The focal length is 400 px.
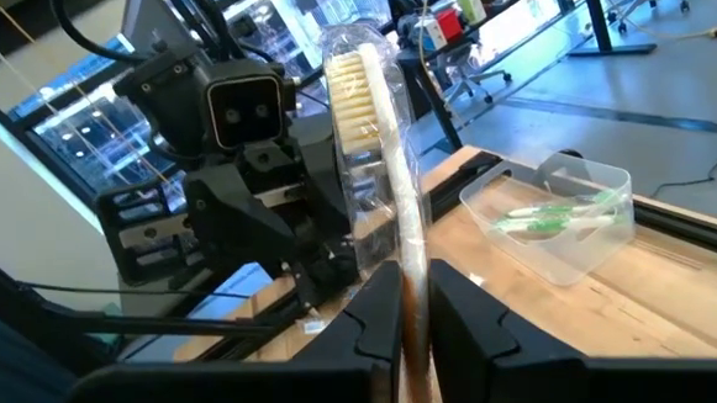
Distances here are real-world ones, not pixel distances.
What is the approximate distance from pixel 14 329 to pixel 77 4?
3.231m

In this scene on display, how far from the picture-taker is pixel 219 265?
9.08 inches

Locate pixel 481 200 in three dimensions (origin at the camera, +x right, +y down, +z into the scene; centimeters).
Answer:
(21.4, -0.2, 68.0)

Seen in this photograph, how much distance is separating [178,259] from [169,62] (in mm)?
138

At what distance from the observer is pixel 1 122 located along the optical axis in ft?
10.046

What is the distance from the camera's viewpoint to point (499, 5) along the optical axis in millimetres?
2259

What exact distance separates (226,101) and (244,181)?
0.050m

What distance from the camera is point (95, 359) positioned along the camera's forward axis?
0.611 meters

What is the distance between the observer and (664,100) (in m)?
2.072

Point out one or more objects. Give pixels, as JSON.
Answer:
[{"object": "clear wrapper", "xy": [370, 131]}]

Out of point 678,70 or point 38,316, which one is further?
point 678,70

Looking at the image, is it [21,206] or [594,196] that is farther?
[21,206]

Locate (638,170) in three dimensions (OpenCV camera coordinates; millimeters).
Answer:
(1298, -143, 1767)

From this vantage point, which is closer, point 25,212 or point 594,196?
point 594,196

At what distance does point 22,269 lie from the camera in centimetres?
315.3

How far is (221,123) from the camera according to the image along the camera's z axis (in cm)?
25.2

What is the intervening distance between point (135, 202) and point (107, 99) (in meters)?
3.665

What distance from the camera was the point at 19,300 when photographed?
56.0 centimetres
